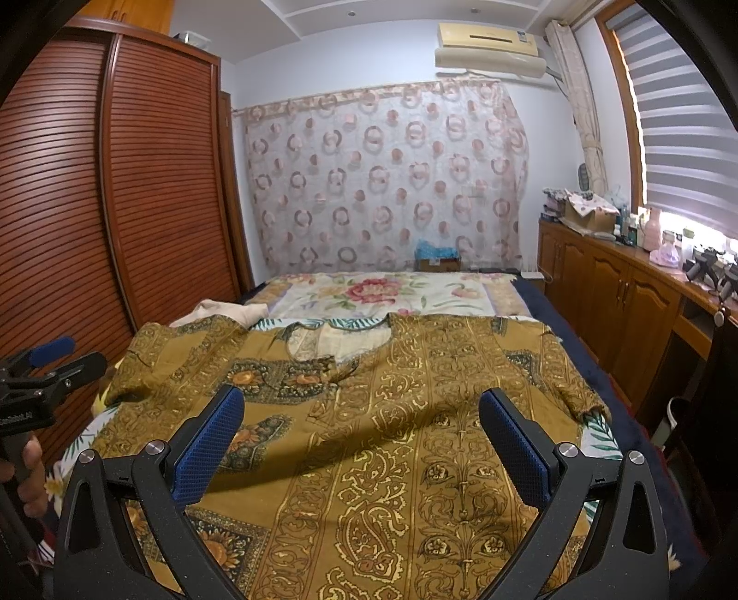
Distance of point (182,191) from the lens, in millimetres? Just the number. 987
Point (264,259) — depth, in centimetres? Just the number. 239.2
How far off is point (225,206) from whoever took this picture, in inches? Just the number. 50.9
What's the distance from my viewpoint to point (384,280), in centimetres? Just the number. 148.8
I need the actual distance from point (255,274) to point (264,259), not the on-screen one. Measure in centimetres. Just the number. 17.9
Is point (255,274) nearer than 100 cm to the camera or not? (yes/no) no
